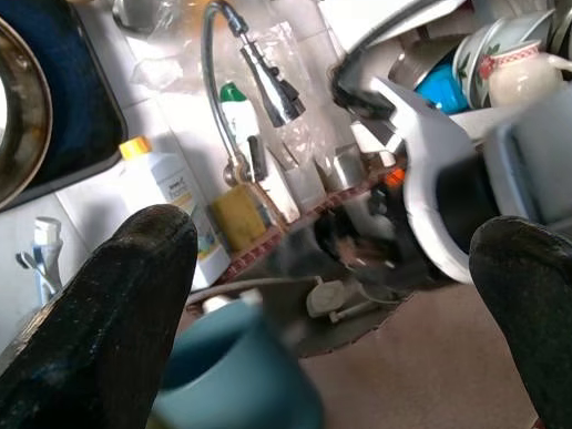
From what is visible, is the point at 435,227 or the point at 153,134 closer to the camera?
the point at 435,227

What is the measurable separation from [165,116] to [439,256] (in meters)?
0.599

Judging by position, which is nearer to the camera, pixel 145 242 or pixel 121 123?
pixel 145 242

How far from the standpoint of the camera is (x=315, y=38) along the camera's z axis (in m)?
0.846

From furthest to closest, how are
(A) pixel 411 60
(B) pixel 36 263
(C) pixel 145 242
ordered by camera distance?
(A) pixel 411 60 → (B) pixel 36 263 → (C) pixel 145 242

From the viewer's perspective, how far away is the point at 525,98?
0.551 metres

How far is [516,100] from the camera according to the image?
22.01 inches

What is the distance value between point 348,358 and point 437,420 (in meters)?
0.098

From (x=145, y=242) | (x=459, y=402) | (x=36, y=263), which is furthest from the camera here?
(x=36, y=263)

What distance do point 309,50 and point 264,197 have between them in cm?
31.7

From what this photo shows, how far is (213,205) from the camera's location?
2.341 ft

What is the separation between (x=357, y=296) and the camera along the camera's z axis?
0.705 metres

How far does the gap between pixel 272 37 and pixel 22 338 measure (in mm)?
689

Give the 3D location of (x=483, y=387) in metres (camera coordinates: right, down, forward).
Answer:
(0.122, 0.106, 0.274)

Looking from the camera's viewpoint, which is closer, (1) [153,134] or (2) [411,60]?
(1) [153,134]

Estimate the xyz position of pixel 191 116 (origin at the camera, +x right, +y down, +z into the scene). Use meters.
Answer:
(-0.152, -0.157, 0.715)

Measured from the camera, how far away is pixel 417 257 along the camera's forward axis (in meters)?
0.191

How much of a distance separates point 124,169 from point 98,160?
3.9cm

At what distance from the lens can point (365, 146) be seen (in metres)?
0.792

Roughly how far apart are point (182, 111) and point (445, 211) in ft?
1.981

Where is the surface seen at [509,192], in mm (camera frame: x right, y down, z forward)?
(79, -8, 155)

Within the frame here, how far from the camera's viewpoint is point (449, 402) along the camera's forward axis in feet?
0.901

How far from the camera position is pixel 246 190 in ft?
2.410
